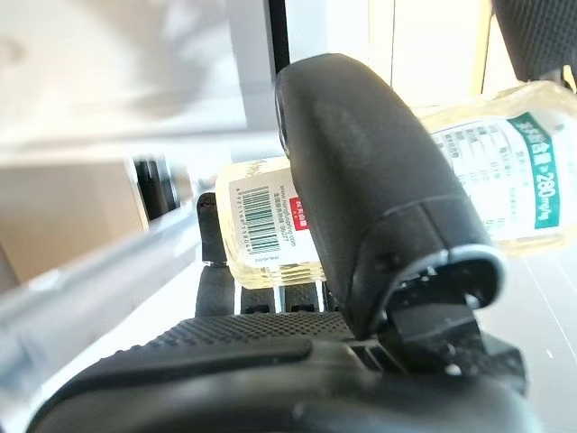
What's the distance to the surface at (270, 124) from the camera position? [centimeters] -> 32.6 centimeters
